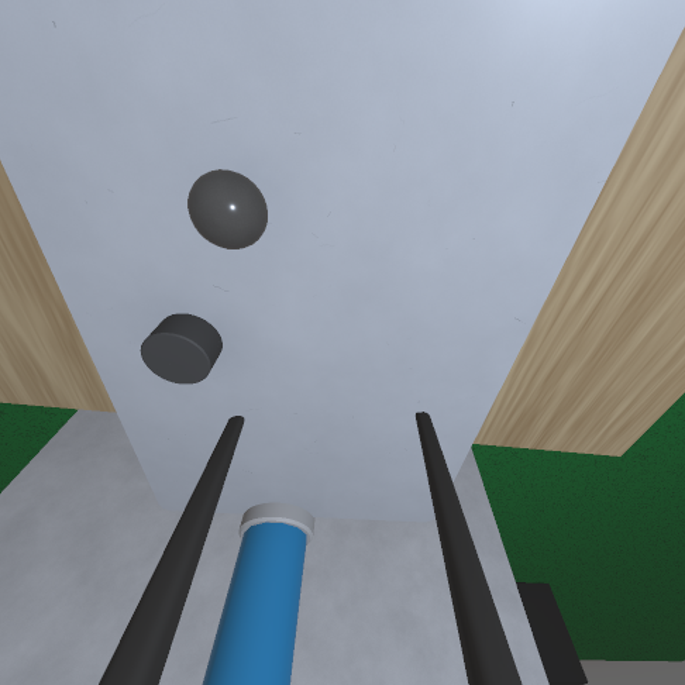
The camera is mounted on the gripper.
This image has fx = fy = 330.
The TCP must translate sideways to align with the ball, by two inches to the left.
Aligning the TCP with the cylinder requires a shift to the left.
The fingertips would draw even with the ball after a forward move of three inches.
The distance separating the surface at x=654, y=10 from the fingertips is nine inches.
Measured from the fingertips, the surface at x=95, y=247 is eight inches away.
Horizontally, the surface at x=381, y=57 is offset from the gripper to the right.
